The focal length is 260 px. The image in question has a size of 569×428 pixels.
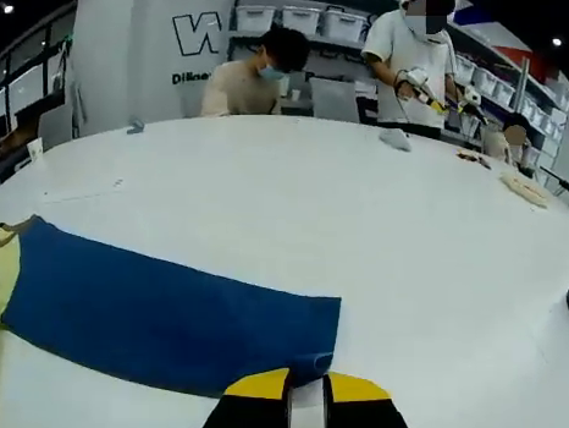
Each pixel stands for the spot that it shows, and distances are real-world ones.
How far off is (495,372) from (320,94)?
136.8 cm

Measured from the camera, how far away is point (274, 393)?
0.251 ft

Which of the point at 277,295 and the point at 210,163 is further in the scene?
the point at 210,163

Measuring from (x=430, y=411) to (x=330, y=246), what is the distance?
6.91 inches

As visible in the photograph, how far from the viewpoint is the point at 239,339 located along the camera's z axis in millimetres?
150

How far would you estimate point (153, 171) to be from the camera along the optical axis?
1.447 ft

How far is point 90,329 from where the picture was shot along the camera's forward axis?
0.144 m

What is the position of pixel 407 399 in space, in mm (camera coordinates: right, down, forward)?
(75, 111, 114)

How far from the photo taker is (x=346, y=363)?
0.141 m

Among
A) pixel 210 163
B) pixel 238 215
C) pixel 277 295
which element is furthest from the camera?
pixel 210 163

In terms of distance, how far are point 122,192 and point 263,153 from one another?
280 mm

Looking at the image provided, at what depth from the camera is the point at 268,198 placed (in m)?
0.337

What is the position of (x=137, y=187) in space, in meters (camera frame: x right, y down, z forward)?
(-0.243, -0.052, 0.379)

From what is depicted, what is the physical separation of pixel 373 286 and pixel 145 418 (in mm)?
198

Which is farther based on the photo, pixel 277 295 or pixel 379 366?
pixel 277 295

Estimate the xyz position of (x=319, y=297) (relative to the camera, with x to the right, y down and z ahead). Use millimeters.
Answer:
(26, 63, 186)

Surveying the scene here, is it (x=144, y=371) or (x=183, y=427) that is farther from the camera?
(x=144, y=371)

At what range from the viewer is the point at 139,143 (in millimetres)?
676

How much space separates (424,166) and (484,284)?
0.390m

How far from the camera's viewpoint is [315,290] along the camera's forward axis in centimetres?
19.9

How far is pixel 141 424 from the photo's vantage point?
95mm

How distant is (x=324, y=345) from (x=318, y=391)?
3.2 centimetres

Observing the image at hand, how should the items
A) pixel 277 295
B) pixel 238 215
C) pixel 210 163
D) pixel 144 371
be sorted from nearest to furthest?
1. pixel 144 371
2. pixel 277 295
3. pixel 238 215
4. pixel 210 163
